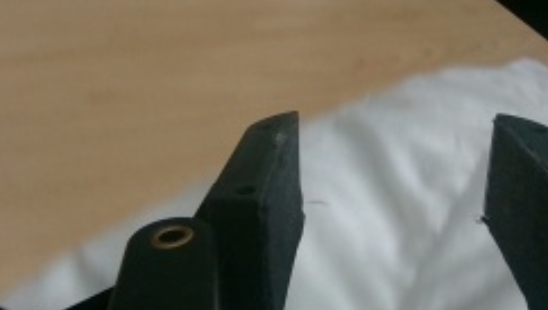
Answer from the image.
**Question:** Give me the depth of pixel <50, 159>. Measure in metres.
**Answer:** Maybe 0.26 metres.

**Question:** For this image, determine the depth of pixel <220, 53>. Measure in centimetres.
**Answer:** Around 36 centimetres.

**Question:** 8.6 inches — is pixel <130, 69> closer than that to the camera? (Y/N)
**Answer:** N

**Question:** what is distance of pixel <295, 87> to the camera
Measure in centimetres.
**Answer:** Somewhere near 35 centimetres.

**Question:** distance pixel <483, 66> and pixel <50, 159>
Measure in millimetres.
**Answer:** Close to 379 millimetres.

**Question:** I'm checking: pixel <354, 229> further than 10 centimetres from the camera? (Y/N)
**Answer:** Y

